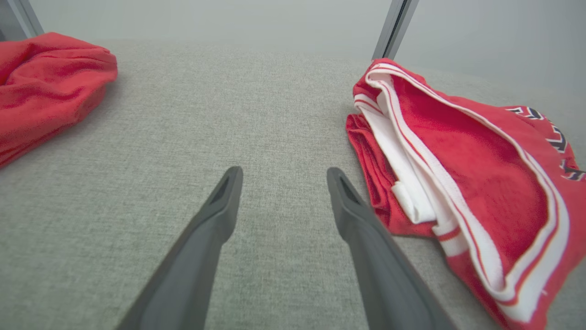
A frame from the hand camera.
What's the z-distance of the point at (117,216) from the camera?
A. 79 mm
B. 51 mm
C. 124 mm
C.
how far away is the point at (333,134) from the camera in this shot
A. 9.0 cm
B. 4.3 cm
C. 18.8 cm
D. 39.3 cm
C.
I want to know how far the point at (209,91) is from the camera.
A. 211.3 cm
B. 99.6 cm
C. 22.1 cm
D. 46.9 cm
C.
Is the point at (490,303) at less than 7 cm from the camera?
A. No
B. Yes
A.
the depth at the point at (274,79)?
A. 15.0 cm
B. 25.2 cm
B.
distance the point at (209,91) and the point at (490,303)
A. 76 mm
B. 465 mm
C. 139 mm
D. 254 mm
D.
